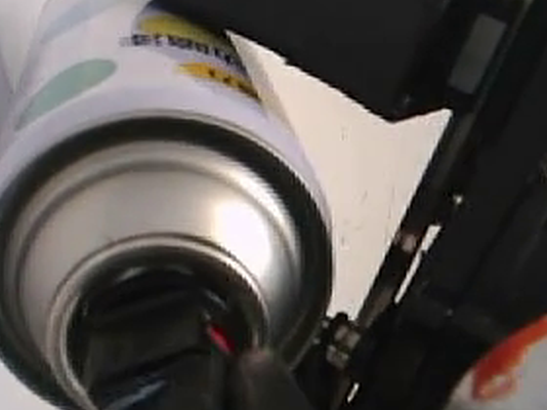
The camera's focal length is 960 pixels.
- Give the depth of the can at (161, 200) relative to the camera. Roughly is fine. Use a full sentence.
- The image puts the can at (161, 200) at a depth of 14 cm.
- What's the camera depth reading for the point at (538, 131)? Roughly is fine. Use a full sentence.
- The image puts the point at (538, 131) at a depth of 15 cm.
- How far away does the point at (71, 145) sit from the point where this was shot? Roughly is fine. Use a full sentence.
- Seen from the camera, the point at (71, 145) lies at a depth of 14 cm.
